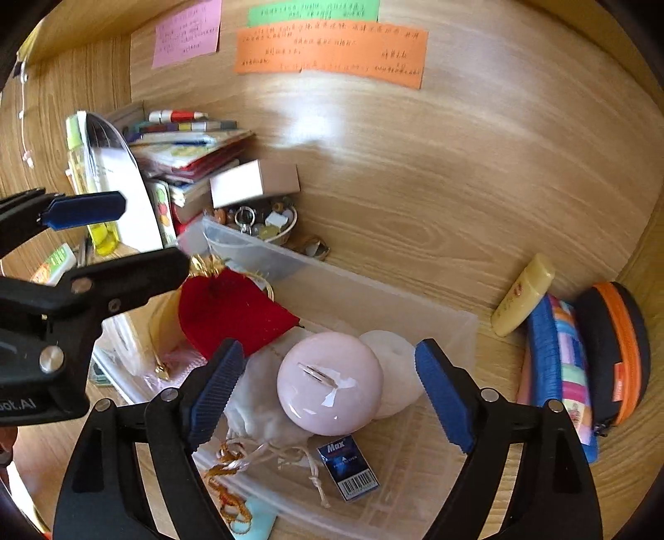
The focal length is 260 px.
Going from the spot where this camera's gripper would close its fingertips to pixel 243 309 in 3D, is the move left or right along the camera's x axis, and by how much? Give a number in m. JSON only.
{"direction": "left", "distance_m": 0.058}

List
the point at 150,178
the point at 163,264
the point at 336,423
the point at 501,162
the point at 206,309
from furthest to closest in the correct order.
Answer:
the point at 150,178, the point at 501,162, the point at 206,309, the point at 336,423, the point at 163,264

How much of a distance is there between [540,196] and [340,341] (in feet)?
0.79

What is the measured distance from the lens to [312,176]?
0.902ft

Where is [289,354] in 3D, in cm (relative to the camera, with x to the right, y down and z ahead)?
(-2.2, 4.6, 14.4)

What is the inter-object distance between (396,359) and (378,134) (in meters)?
0.20

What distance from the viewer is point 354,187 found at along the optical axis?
265 mm

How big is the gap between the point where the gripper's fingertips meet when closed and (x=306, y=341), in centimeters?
2.1

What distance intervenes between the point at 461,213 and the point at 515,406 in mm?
217

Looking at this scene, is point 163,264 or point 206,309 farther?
point 206,309

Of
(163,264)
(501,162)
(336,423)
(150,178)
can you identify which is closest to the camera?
(163,264)

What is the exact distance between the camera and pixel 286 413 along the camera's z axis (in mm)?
128

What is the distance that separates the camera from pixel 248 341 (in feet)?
0.47

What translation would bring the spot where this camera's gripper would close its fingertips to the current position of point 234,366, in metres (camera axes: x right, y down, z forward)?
(-0.040, 0.001, -0.032)

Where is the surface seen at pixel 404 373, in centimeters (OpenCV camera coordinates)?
(5.7, 7.2, 17.4)

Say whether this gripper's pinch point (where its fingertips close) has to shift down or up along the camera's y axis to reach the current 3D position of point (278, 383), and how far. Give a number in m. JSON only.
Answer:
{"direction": "down", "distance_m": 0.024}

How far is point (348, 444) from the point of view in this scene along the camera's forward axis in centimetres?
15.3

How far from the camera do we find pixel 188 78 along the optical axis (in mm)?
232

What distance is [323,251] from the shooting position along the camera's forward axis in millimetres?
310

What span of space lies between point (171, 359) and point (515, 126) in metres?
0.33

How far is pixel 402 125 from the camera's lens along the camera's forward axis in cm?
20.5

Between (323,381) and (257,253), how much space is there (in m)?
0.13

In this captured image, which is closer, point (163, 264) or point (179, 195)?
point (163, 264)

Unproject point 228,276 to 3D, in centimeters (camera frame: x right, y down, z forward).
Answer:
(-7.2, 0.0, 17.5)

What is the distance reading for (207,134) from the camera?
0.719ft

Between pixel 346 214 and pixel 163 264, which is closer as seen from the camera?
pixel 163 264

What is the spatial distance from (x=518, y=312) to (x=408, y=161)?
194 mm
